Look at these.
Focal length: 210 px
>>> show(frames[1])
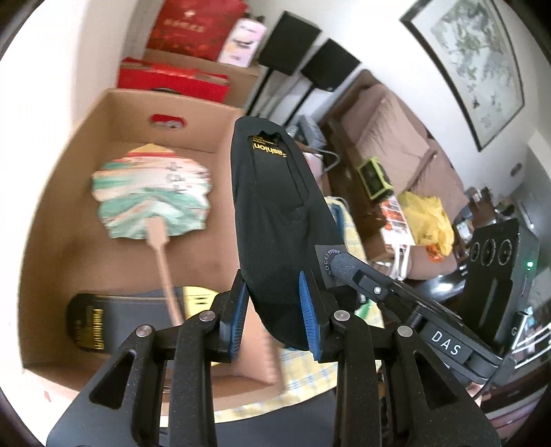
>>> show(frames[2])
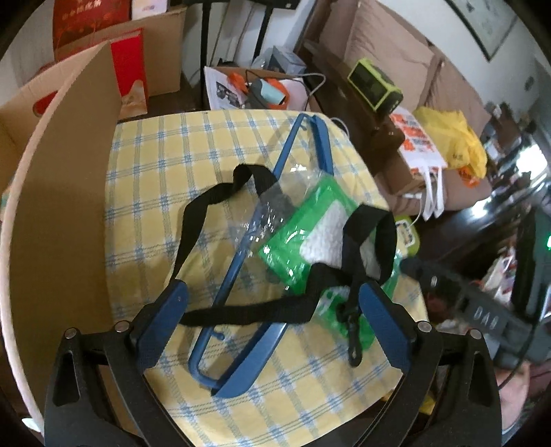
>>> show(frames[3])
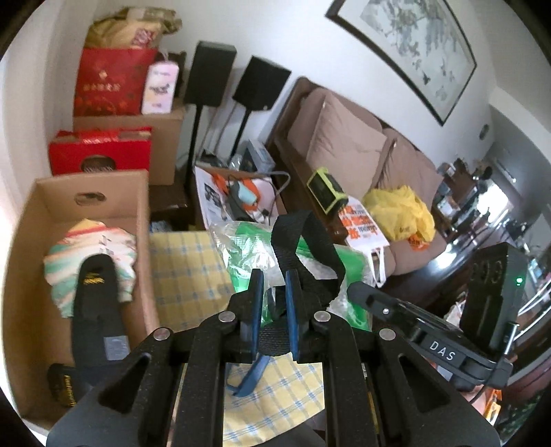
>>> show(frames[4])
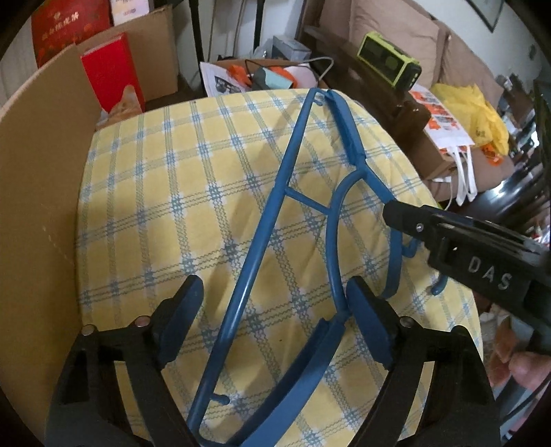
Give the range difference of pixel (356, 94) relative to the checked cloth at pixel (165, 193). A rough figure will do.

287mm

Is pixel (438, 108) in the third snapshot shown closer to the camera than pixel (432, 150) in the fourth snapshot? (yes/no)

no

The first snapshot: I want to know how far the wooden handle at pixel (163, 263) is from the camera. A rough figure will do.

216mm

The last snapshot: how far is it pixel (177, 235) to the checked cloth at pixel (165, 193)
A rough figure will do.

37mm

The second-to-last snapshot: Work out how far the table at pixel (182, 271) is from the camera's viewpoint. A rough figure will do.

339mm

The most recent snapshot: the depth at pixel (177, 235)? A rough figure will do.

132mm

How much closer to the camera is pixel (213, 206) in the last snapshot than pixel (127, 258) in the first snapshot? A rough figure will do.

79mm

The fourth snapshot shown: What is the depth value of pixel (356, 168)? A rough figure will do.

170mm

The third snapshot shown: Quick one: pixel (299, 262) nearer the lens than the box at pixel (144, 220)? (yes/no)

yes

